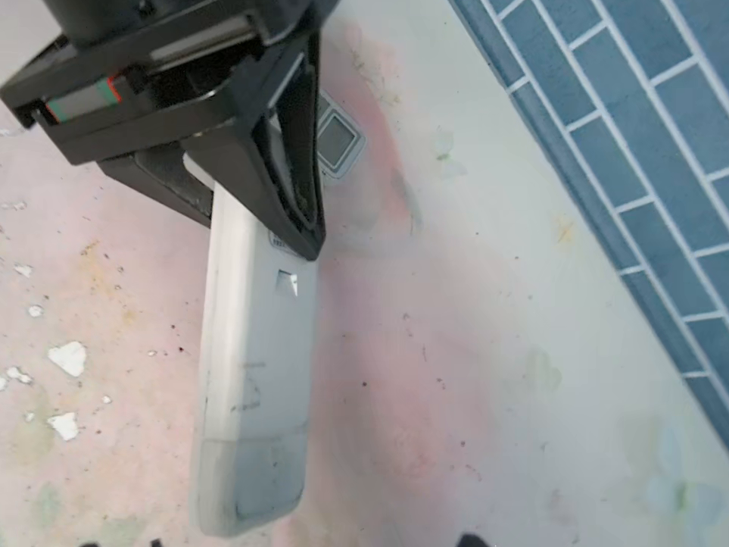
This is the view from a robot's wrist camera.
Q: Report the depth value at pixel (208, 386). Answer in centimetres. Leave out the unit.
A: 16.1
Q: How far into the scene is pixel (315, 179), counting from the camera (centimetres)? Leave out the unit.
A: 17.6
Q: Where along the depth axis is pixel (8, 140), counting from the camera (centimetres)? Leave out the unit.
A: 27.6
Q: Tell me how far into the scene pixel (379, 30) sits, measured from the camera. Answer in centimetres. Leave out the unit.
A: 46.6
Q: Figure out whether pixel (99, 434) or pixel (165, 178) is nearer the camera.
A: pixel (165, 178)
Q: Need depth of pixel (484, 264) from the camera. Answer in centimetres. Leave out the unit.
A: 47.0
